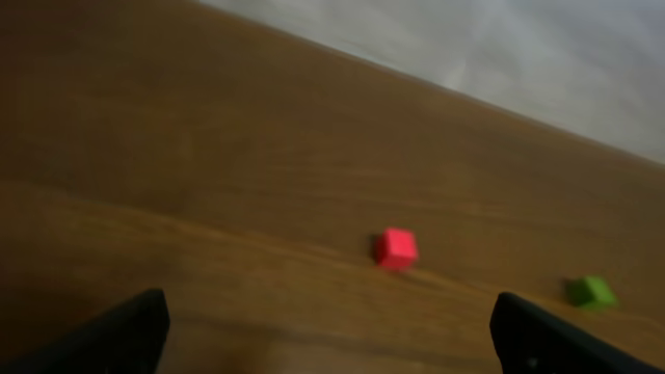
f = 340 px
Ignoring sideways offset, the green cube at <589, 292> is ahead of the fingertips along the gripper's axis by 0.196 m.
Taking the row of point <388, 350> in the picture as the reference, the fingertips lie above it.
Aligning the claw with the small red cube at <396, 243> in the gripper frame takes 0.057 m to the right and 0.102 m down.
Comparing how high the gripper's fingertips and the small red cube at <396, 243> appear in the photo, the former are lower.
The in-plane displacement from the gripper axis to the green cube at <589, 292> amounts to 0.266 m to the right and 0.174 m down.
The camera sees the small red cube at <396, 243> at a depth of 0.299 m.
